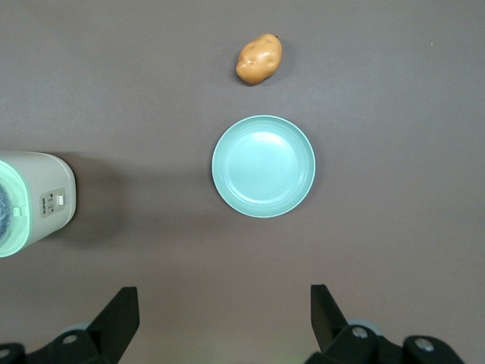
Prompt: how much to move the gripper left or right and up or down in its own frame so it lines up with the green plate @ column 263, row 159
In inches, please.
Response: You'd move 1.6 in to the right and 1.7 in up.

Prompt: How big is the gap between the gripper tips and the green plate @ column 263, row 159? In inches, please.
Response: I estimate 17.1 in.

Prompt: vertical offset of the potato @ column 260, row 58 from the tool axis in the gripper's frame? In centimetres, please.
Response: In gripper coordinates, the vertical correction needed to align with the potato @ column 260, row 58 is 22.0 cm up.

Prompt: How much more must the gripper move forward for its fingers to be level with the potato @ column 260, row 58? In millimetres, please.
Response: Roughly 378 mm ahead of the tips.

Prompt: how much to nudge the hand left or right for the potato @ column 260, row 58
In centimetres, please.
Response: Close to 3.2 cm to the right.

